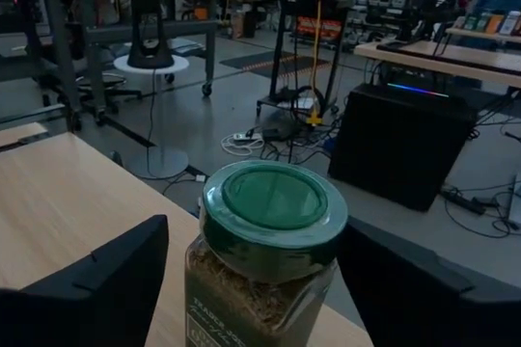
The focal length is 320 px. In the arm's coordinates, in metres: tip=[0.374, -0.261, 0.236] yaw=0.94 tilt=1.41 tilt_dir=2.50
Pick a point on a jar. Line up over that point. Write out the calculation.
Jar: pixel (266, 252)
Going straight down, the gripper lands at: (251, 228)
Error right in the image ≈ 0.001 m
Error up in the image ≈ -0.027 m
Image right, in the arm's axes = (cos(yaw), sin(yaw)) = (cos(0.94), sin(0.94)) = (0.590, 0.808)
Image up, in the arm's axes = (-sin(yaw), cos(yaw)) = (-0.808, 0.590)
Move = error right × image right + error up × image up = 0.001 × (0.590, 0.808) + (-0.027) × (-0.808, 0.590) = (0.022, -0.015) m
Goal = tip + move = (0.374, -0.261) + (0.022, -0.015) = (0.396, -0.276) m
Length of the move = √(0.022² + (-0.015)²) = 0.027 m
Lined up before the move (within 0.02 m)? 0.027 ≥ 0.02, so no
